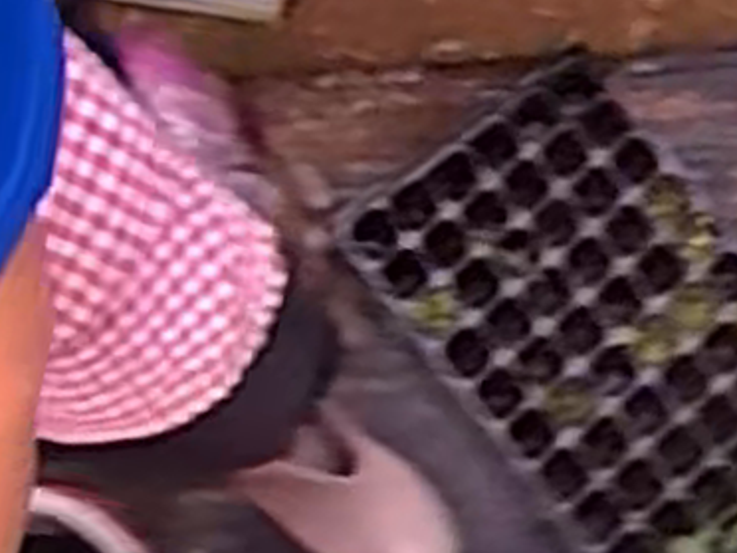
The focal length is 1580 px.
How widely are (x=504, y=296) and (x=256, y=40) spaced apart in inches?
12.57

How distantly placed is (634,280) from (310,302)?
0.27m

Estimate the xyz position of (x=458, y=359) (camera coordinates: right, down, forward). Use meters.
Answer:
(0.072, 0.067, 1.265)

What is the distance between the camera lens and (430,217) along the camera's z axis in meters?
1.28

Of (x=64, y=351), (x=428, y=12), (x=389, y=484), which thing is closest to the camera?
(x=64, y=351)

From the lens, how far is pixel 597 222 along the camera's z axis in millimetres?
1275

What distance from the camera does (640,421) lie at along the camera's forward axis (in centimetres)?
124.9

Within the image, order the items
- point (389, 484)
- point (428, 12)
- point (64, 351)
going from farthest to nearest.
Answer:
point (428, 12), point (389, 484), point (64, 351)

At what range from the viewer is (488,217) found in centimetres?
128.3

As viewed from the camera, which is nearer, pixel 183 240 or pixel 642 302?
pixel 183 240

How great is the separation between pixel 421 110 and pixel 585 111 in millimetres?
140

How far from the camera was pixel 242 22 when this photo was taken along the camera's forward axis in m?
1.38

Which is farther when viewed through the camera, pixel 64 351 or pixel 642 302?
pixel 642 302

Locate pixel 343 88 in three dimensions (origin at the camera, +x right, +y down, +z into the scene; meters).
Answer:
(-0.021, -0.160, 1.352)

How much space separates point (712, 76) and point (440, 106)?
0.765 feet

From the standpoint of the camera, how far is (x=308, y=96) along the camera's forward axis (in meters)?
1.35

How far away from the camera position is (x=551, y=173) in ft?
4.22

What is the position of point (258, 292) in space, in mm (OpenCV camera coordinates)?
(-54, 8, 787)

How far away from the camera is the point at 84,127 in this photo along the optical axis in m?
0.66

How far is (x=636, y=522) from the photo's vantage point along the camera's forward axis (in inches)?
48.31

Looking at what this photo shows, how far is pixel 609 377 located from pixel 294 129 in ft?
1.10

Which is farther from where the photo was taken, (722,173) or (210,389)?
(722,173)

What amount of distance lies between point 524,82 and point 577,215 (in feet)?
0.43
